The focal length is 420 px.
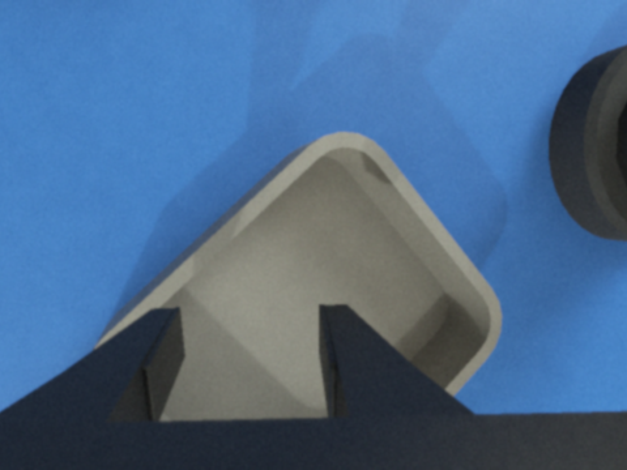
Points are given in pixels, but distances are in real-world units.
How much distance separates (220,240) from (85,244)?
5.1 cm

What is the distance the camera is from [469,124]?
18.2 centimetres

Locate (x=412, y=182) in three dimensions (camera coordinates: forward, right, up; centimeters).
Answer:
(17.5, 4.0, 2.2)

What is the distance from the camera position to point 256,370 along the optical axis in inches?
6.19

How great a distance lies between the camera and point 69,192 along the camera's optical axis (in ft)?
0.444

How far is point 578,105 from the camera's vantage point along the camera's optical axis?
0.605ft

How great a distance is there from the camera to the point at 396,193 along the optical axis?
145 mm

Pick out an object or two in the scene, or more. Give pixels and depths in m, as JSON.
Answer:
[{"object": "tray", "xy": [307, 263], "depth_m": 0.161}]

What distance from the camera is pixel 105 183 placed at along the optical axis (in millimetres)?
139

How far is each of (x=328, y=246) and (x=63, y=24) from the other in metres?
0.117

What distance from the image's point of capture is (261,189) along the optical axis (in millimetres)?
128

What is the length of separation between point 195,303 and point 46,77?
0.089m

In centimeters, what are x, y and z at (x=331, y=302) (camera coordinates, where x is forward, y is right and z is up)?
(16.5, 0.7, -2.6)

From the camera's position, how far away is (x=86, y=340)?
5.52 inches
